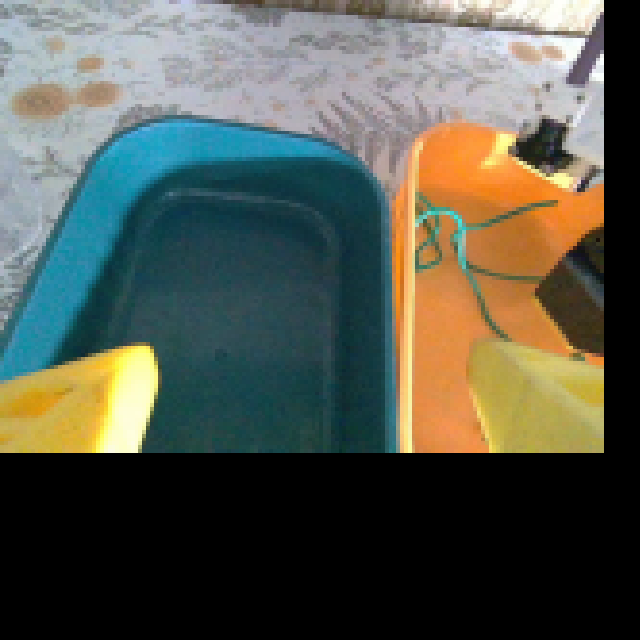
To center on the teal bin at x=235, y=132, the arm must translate left.
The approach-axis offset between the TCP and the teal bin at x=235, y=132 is 152 mm.
